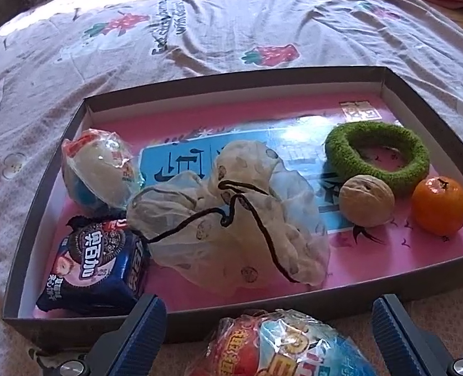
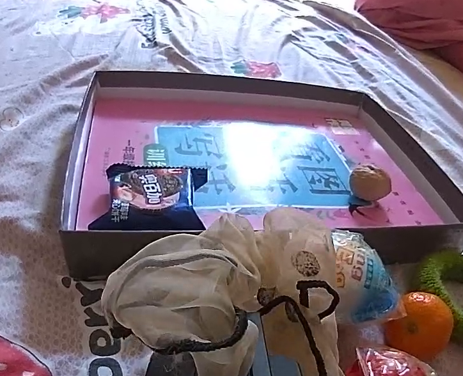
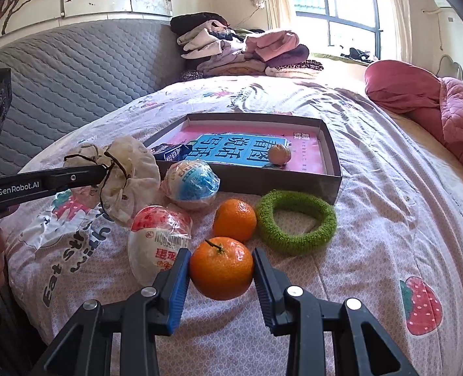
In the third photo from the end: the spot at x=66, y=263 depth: 6.6in
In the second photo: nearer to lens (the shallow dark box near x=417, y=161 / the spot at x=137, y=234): the spot at x=137, y=234
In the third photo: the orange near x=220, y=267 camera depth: 3.8in
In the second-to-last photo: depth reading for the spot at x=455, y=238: 10.4in
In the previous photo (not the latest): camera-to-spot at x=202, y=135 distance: 13.5in
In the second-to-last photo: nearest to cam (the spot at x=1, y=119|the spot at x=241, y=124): the spot at x=1, y=119
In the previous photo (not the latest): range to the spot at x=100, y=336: 7.1in
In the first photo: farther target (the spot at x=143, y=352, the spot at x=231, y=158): the spot at x=231, y=158
